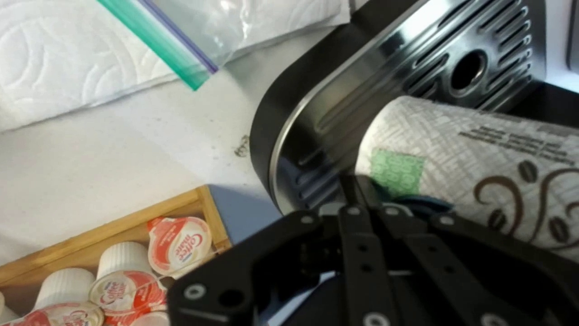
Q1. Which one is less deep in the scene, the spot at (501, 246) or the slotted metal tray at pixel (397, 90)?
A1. The spot at (501, 246).

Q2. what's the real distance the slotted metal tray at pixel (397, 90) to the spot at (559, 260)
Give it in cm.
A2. 11.0 cm.

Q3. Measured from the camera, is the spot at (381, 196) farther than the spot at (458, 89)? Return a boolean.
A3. False

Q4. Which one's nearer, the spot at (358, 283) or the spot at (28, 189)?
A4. The spot at (358, 283).

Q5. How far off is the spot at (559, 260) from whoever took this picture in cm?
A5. 10.0 cm.

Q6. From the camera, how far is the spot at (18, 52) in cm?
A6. 13.5 cm.

